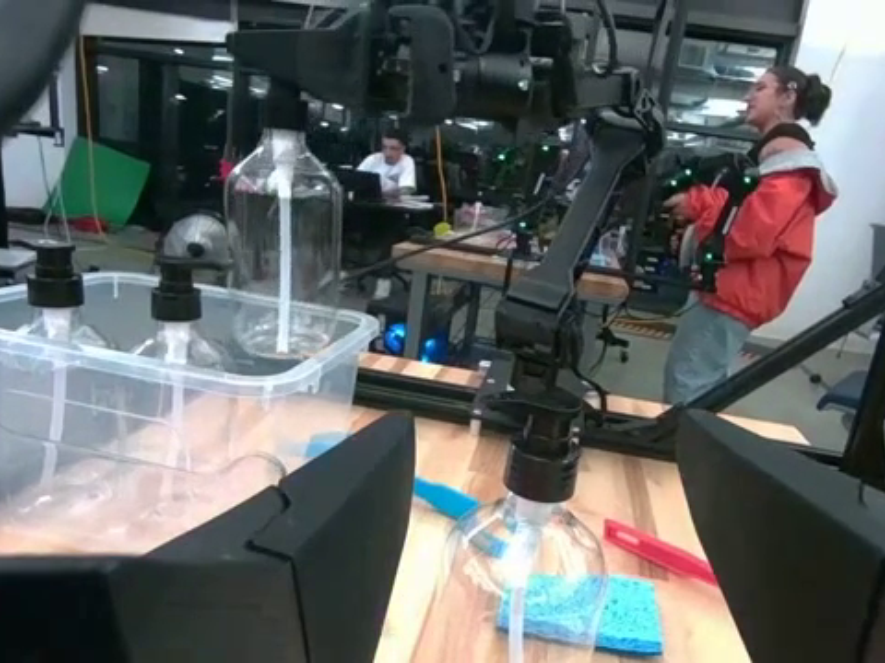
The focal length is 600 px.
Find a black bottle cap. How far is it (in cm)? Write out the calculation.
Pixel: (56, 284)
Edges: (56, 242), (56, 306)
Span in the image = 306 − 242 = 64 px
True span ≈ 3.9 cm
Distance from the camera = focal length × true span / span in the image = 600 × 3.9 / 64 = 36.6 cm
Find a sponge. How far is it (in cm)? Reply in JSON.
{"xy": [629, 636], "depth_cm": 36.0}
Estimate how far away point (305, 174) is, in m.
0.412
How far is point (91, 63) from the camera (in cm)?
465.4
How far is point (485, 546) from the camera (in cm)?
24.6
